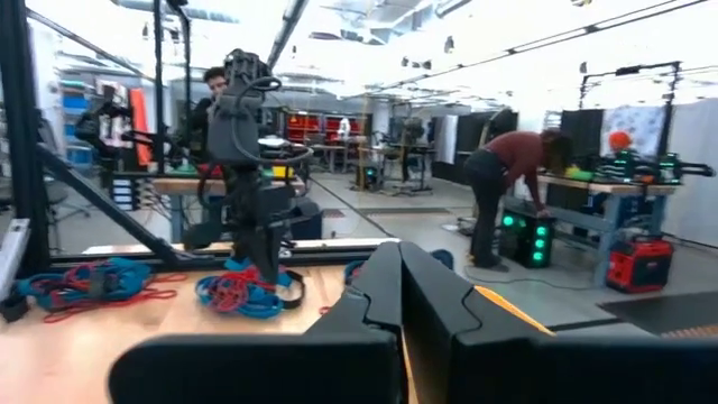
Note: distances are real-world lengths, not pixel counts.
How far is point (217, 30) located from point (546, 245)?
4.289 metres

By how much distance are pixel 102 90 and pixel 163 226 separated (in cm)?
78.1

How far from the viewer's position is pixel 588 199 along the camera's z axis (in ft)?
10.543

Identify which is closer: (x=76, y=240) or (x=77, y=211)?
(x=76, y=240)

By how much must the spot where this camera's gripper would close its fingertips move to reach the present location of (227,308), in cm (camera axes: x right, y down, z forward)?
(-20.6, 14.2, 43.5)

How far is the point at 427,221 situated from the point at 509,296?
2004 millimetres

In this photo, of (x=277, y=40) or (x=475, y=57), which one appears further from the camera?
(x=475, y=57)

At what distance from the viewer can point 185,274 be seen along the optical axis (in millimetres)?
686

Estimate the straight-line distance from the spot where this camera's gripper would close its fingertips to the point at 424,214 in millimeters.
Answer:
4941

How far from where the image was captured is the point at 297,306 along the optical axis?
58.5 cm

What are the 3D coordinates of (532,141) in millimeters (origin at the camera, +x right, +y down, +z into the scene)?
(1479, -497, 3079)

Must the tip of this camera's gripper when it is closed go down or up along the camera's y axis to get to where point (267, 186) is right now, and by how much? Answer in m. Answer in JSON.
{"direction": "up", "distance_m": 0.036}

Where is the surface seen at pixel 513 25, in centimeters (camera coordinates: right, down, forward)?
(198.5, -223.7, 462.6)

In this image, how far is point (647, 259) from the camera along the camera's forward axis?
2.845 metres

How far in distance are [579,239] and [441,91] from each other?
2887 mm

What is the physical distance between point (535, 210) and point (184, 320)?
11.286 ft

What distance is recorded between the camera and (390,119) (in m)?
5.426

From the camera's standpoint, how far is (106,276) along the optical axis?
22.81 inches

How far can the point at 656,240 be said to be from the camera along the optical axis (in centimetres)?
295.2

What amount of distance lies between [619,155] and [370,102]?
3.226 m

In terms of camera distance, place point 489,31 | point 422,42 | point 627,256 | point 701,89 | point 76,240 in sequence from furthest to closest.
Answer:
point 422,42, point 489,31, point 701,89, point 76,240, point 627,256

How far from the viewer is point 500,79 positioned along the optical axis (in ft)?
17.410

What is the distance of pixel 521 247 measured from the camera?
3368mm

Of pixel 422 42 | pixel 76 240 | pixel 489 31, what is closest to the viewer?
pixel 76 240

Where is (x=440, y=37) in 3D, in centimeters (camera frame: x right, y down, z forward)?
(117.4, -231.7, 517.1)

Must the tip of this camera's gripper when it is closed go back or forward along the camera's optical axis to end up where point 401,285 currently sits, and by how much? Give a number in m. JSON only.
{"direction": "back", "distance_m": 0.029}

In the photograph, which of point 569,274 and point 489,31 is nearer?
point 569,274
